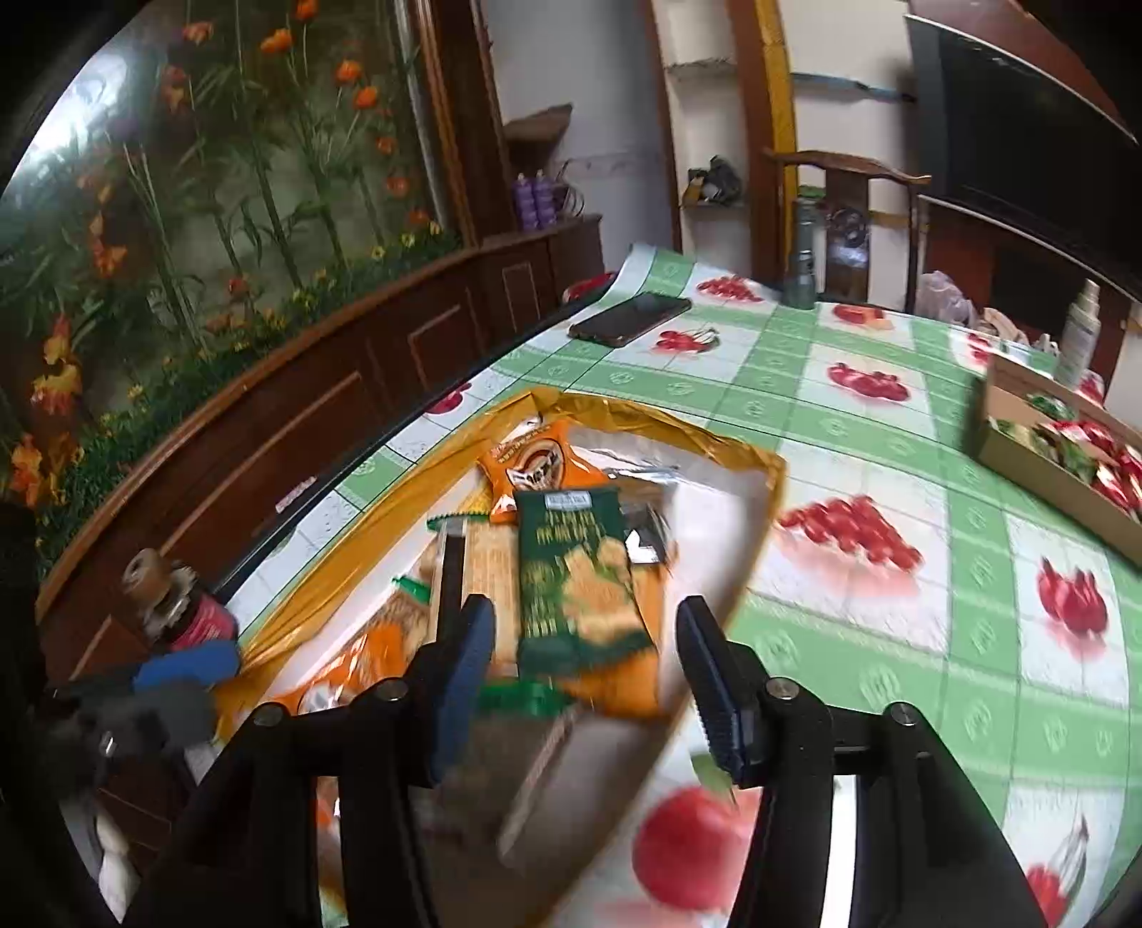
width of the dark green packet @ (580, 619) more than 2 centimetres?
Yes
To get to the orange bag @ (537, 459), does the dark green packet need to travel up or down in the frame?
up
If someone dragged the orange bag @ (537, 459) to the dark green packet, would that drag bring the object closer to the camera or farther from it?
closer
